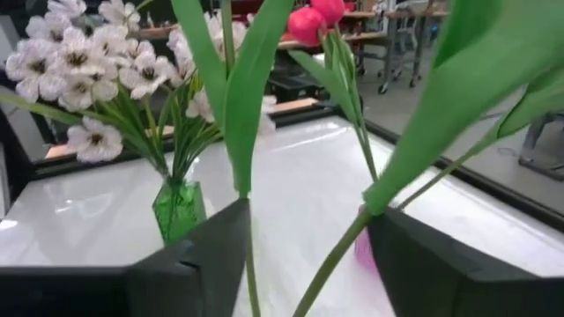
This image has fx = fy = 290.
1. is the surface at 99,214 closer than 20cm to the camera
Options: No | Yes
No
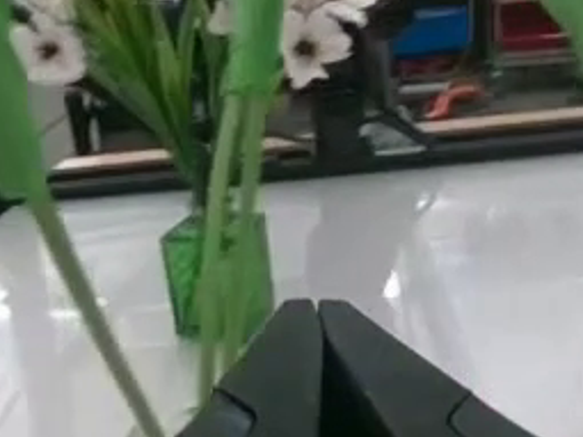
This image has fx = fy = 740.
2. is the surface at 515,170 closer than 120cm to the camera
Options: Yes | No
Yes
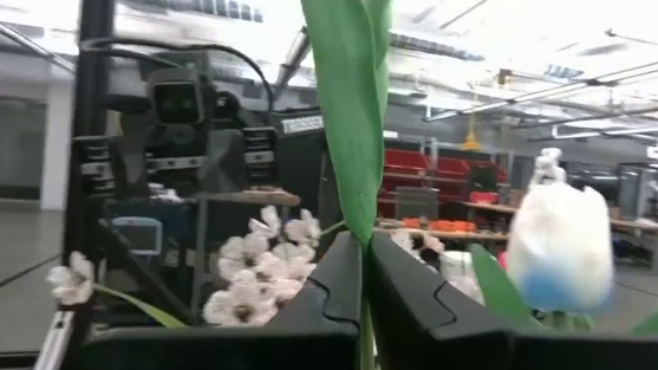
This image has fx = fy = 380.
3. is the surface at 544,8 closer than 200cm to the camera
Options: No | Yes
No
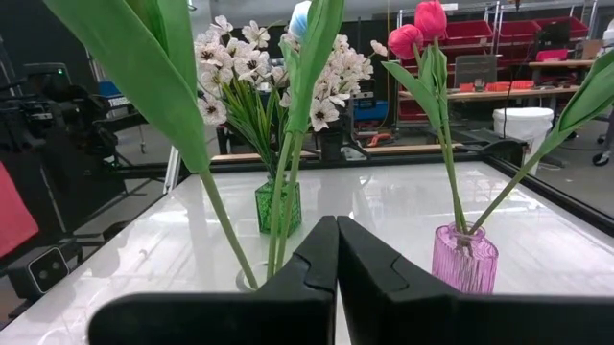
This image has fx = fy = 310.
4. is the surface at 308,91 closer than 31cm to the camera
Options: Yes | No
Yes
